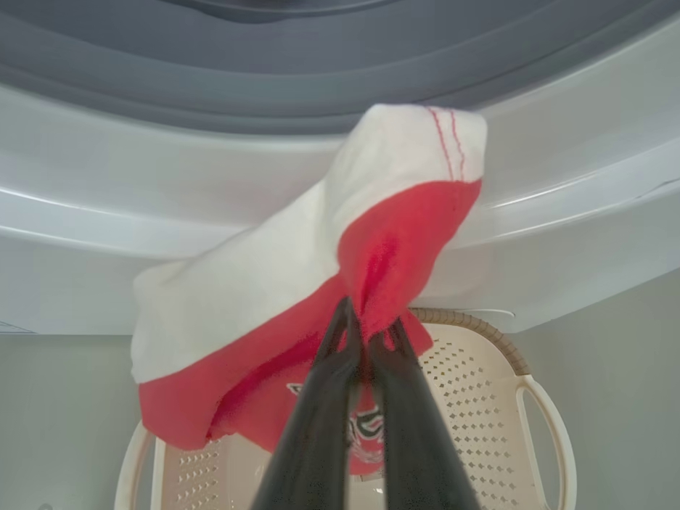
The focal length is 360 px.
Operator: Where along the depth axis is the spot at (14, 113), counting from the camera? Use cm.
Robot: Roughly 13.6 cm from the viewpoint.
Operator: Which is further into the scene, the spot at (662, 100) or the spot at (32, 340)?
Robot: Farther: the spot at (32, 340)
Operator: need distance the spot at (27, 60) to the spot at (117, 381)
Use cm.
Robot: Around 35.0 cm.
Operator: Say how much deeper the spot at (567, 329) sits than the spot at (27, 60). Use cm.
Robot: Around 36.8 cm, I think.
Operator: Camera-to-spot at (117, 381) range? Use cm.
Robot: It's about 38.0 cm away.
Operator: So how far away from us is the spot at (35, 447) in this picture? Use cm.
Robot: Roughly 34.3 cm.
